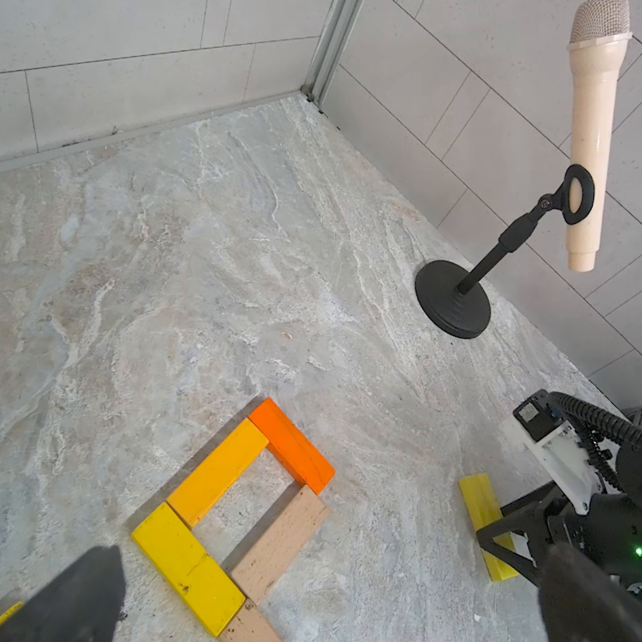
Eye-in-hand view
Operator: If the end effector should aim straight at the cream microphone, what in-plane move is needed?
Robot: Before approaching the cream microphone, the arm must first move 22.7 cm right and 12.4 cm up.
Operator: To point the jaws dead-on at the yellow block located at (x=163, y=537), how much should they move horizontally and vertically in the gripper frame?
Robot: Aligning the claw with the yellow block located at (x=163, y=537) in the gripper's own frame takes 12.0 cm left and 19.1 cm down.
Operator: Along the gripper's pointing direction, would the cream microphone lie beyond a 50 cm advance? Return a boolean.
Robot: false
